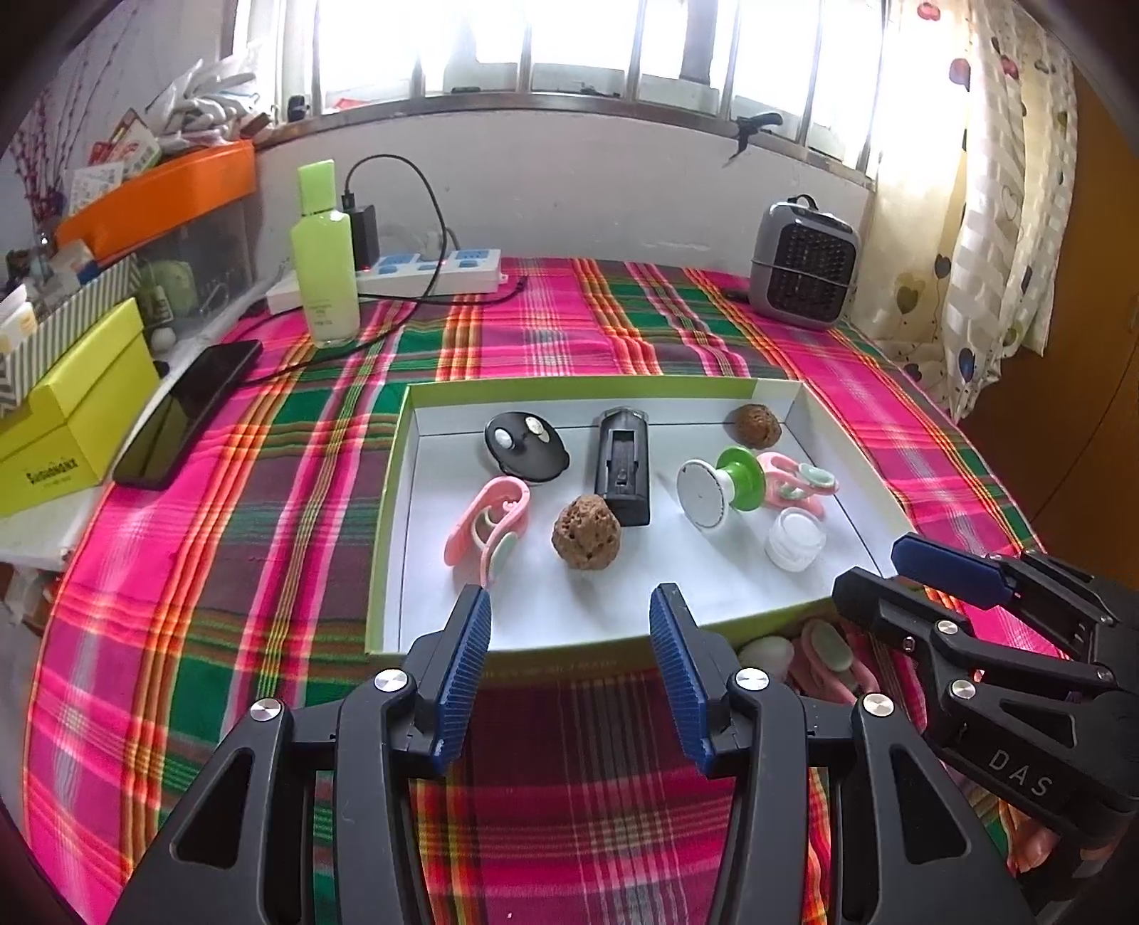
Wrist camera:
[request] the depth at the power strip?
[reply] 36.7 cm
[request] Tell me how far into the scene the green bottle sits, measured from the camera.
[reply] 26.3 cm
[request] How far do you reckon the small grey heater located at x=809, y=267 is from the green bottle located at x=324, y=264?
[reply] 44.5 cm
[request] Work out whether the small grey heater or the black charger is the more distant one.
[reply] The small grey heater
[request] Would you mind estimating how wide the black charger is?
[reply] 2.5 cm
